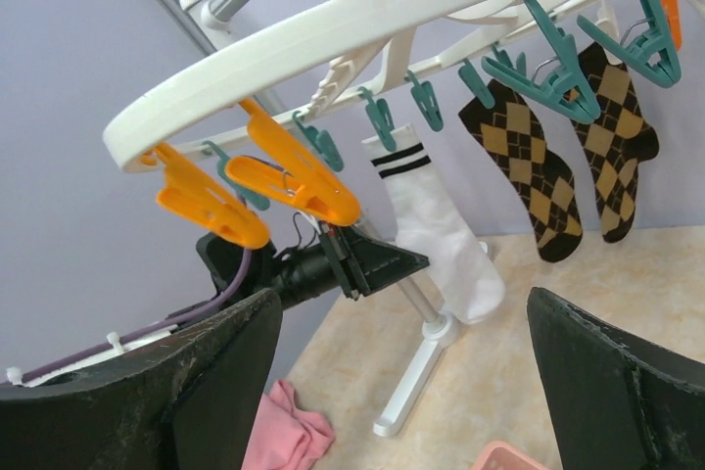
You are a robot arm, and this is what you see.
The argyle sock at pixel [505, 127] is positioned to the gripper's right.
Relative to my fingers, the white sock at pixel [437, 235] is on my right.
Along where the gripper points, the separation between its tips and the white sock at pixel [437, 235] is 259 mm.
